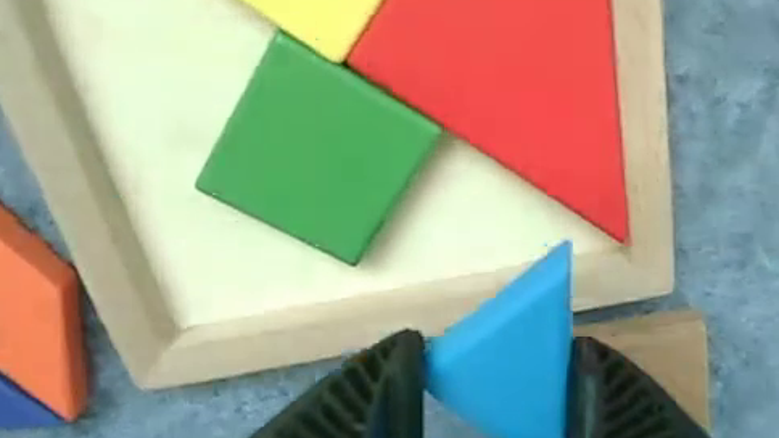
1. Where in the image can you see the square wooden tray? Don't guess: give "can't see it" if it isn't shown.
column 644, row 74
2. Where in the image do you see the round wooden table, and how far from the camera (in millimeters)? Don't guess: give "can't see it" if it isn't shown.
can't see it
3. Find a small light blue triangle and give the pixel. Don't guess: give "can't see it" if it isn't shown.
column 511, row 348
